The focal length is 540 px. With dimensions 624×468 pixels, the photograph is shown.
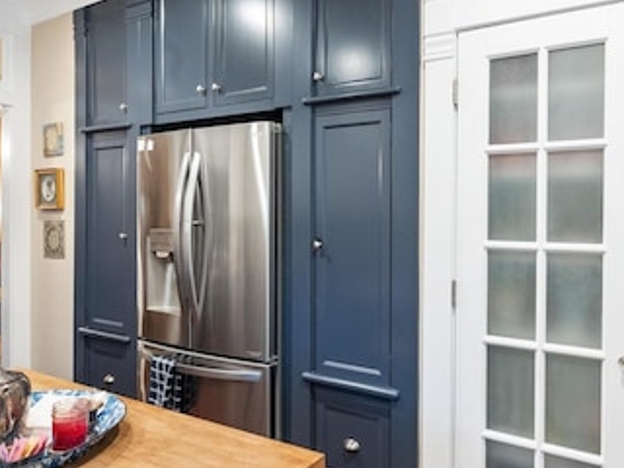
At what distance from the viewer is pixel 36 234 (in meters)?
3.71

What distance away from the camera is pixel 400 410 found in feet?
6.86

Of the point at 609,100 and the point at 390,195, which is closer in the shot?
the point at 609,100

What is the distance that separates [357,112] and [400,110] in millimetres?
209

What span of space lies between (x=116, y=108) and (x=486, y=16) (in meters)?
2.17

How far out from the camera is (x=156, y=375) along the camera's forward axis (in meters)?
2.75

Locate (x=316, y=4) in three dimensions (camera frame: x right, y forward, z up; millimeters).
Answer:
(31, 2293, 986)

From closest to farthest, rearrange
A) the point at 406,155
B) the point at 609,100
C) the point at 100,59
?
the point at 609,100 → the point at 406,155 → the point at 100,59

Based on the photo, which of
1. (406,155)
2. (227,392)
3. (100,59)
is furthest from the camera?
(100,59)

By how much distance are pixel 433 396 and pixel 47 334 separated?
8.84ft

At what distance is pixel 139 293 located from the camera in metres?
2.94

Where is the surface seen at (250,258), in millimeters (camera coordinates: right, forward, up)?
(-262, 2455, -107)

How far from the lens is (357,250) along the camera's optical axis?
7.25 ft

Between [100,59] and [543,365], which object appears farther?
[100,59]

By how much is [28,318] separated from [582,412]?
3.42 meters

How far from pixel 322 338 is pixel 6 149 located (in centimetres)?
262

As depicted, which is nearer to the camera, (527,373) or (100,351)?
(527,373)

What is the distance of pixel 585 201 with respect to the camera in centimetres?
169

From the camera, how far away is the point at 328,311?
7.57 ft

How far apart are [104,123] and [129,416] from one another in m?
2.09

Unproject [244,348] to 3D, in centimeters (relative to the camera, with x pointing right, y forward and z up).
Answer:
(-29, 248, -51)

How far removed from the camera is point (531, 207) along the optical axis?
1807 millimetres

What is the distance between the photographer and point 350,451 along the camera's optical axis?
2.25 metres
